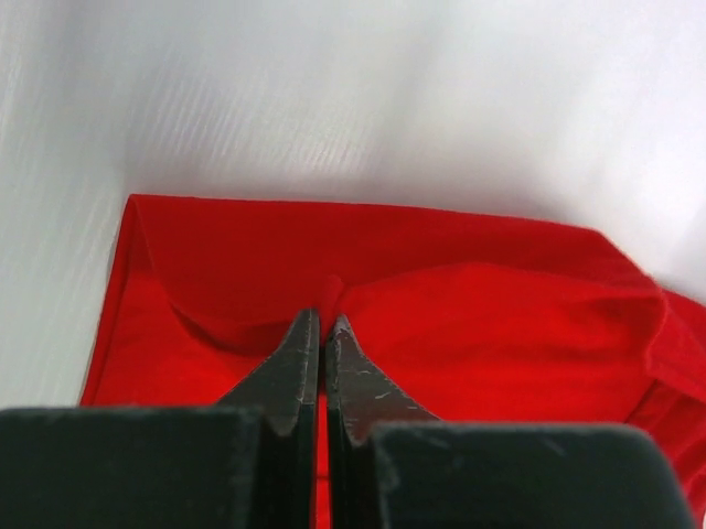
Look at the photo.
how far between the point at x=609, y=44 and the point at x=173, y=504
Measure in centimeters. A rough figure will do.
approx 29 cm
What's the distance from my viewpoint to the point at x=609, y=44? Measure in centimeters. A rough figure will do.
Looks like 25 cm.
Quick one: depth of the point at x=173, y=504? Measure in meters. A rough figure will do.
0.03 m, roughly.
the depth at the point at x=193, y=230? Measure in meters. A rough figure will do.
0.19 m from the camera.
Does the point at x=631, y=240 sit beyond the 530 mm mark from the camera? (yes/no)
No
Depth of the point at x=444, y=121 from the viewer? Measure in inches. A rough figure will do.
Approximately 9 in.
